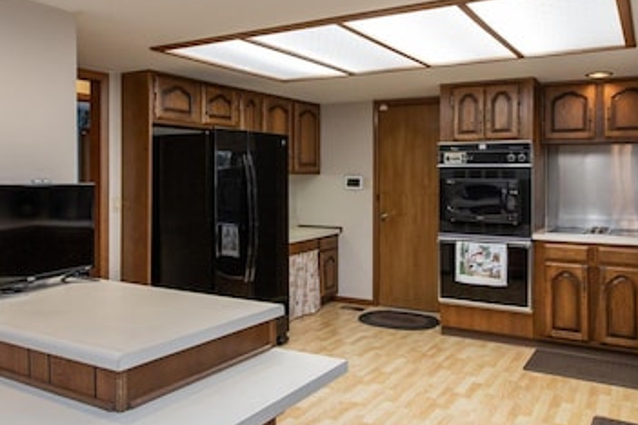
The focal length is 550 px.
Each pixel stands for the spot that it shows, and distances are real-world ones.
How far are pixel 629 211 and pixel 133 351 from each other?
4145mm

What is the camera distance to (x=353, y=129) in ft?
18.4

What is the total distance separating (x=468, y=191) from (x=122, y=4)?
2912 mm

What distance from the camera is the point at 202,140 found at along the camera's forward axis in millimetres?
3987

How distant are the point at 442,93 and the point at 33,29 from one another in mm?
3003

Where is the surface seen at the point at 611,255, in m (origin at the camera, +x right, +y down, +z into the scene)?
(2.12, 0.31, 3.86)

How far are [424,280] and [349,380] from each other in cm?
185

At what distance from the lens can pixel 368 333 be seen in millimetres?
4774

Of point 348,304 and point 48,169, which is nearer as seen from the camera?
point 48,169

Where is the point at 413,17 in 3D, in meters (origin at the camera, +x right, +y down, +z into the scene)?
(0.45, -0.92, 2.54)

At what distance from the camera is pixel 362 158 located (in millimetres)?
5584

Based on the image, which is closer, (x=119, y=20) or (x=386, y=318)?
(x=119, y=20)

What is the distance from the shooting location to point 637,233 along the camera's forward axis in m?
4.15

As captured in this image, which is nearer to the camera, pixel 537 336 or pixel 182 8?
pixel 182 8

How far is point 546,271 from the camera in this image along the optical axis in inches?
163

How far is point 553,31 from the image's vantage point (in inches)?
108

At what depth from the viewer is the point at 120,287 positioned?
2439 millimetres

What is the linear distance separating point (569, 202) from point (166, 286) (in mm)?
3337

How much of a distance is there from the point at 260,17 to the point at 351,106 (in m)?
3.07

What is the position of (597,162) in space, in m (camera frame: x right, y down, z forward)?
(2.34, -0.42, 4.45)

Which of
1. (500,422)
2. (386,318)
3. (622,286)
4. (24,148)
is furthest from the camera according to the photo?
(386,318)

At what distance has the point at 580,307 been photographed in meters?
4.00

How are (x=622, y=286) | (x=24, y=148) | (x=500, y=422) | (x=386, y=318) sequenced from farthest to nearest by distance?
1. (x=386, y=318)
2. (x=622, y=286)
3. (x=500, y=422)
4. (x=24, y=148)
